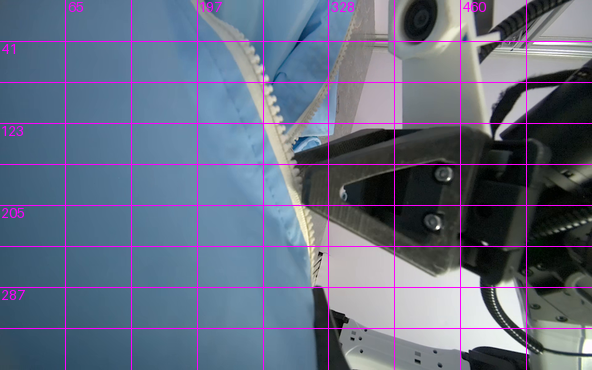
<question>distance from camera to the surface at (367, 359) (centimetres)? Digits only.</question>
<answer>32.7</answer>
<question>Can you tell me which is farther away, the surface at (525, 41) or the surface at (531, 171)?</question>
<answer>surface at (525, 41)</answer>
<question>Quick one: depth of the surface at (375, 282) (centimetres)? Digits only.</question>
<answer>68.6</answer>
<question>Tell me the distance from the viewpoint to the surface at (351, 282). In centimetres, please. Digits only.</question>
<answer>70.9</answer>
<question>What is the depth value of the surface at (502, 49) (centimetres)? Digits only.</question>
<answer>59.1</answer>
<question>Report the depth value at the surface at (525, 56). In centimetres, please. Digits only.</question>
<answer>58.6</answer>
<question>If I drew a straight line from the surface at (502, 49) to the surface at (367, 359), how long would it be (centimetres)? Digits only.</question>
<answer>81.6</answer>
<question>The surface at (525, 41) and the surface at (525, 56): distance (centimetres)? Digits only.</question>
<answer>5.7</answer>
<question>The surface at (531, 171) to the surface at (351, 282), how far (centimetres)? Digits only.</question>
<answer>71.6</answer>
